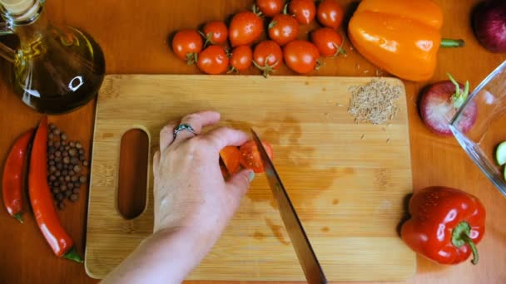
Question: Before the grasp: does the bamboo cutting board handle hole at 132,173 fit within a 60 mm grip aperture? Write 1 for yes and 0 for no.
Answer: 1

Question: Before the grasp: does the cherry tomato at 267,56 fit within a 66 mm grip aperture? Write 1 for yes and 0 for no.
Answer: 1

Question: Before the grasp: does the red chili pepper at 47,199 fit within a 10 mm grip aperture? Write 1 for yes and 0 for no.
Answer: 0

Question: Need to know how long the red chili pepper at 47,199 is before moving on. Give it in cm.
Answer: Somewhere around 13.2 cm.

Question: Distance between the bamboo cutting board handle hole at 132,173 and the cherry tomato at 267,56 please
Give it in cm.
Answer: That's roughly 17.7 cm.

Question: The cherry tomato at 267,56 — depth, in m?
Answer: The camera is 0.671 m from the cherry tomato at 267,56.

